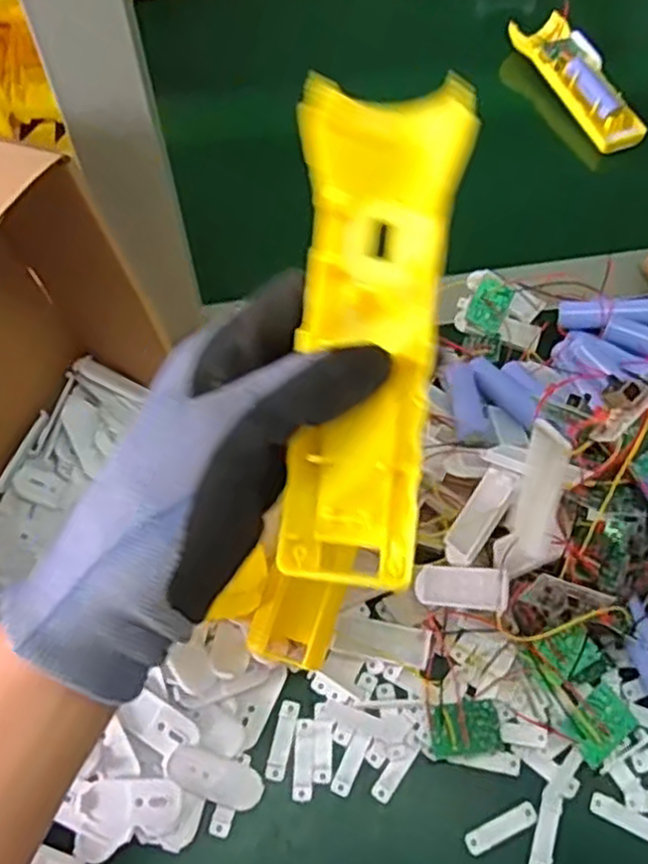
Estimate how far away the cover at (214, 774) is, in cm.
37.0
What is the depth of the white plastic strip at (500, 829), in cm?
37.2
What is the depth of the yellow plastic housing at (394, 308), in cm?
24.6
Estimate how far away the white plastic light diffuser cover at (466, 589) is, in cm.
38.8
